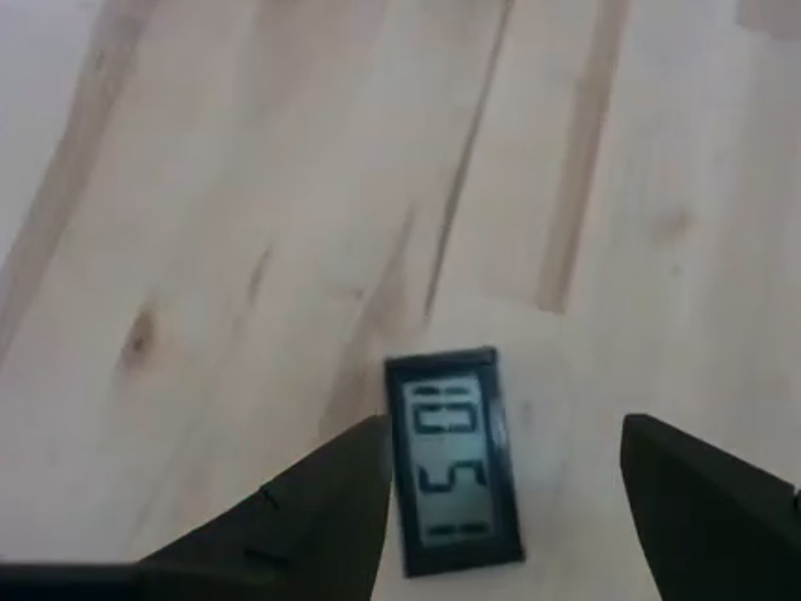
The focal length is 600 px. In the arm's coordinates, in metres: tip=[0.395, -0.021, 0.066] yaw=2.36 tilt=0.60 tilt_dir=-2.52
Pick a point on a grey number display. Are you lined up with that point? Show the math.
Grey number display: at (456, 462)
Going straight down, the gripper lands at: (469, 451)
Gap right in the picture ~ -0.004 m
Gap up in the picture ~ -0.004 m
Picture right, in the arm's axes = (cos(yaw), sin(yaw)) = (cos(2.36), sin(2.36)) = (-0.710, 0.704)
Picture up, in the arm's axes = (-sin(yaw), cos(yaw)) = (-0.704, -0.710)
Move = gap right * picture right + gap up * picture up = -0.004 * (-0.710, 0.704) + (-0.004) * (-0.704, -0.710) = (0.006, 0.000) m
New position = tip + move = (0.395, -0.021) + (0.006, 0.000) = (0.401, -0.021) m
Length of the move = sqrt(0.006**2 + 0.000**2) = 0.006 m
Lined up (within 0.02 m)? 0.006 < 0.02, so yes
